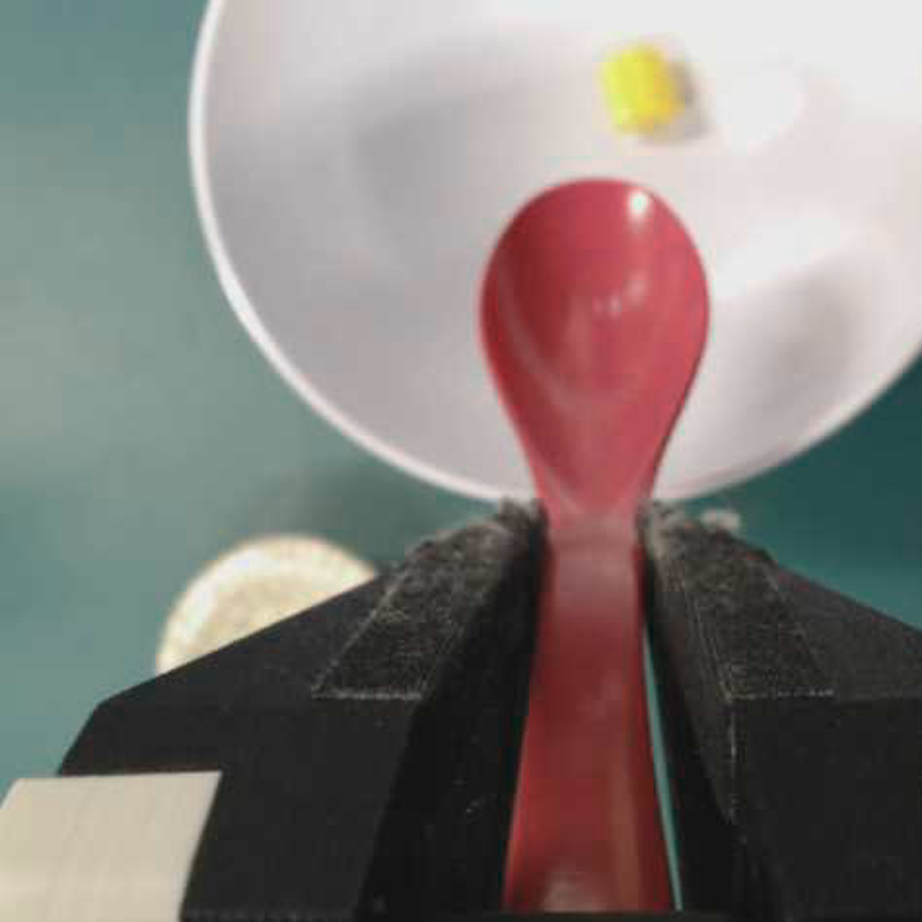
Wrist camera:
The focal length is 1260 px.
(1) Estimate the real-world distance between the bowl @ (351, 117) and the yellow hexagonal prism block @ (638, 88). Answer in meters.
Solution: About 0.061 m.
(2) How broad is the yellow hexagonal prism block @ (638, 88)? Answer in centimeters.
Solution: About 1.6 cm.
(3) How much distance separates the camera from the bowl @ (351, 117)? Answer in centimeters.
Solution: About 26.5 cm.
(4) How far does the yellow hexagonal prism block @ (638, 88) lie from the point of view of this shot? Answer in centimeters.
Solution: About 27.0 cm.
